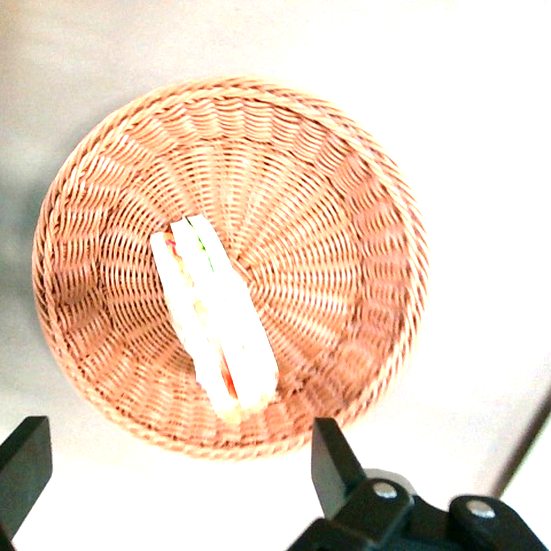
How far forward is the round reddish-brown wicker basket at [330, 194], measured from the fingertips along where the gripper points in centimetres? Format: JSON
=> {"answer_cm": 20.1}
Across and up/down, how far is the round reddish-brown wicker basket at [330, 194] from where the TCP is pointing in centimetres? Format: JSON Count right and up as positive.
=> {"right_cm": 10.1, "up_cm": 8.8}
